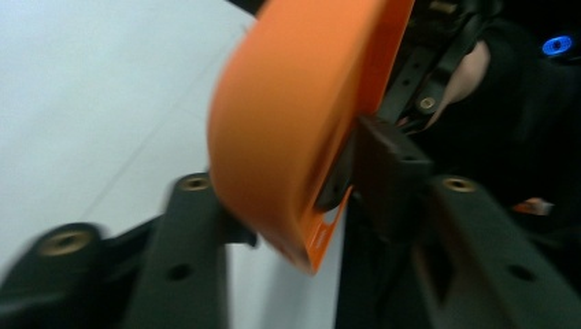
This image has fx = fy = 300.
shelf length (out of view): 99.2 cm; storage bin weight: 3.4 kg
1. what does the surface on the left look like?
it's a plain, pale whitish surface with a faint line across it.
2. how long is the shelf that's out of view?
the shelf is listed as 99.2 cm long.
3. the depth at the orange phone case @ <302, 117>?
Around 5.8cm
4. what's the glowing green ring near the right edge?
the glowing ring there is blue, not green, and i can't tell what it's part of.
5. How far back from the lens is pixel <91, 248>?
Around 6.4cm
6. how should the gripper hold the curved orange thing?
gently, without squeezing it too hard
